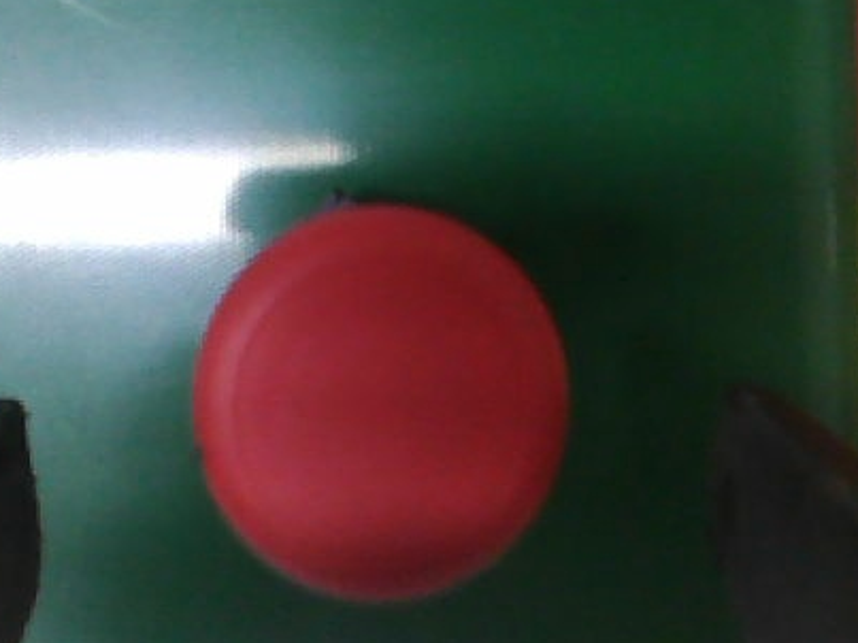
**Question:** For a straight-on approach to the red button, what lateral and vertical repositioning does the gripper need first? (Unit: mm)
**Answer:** 1 left and 9 up

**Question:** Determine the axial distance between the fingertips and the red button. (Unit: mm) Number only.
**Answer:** 8

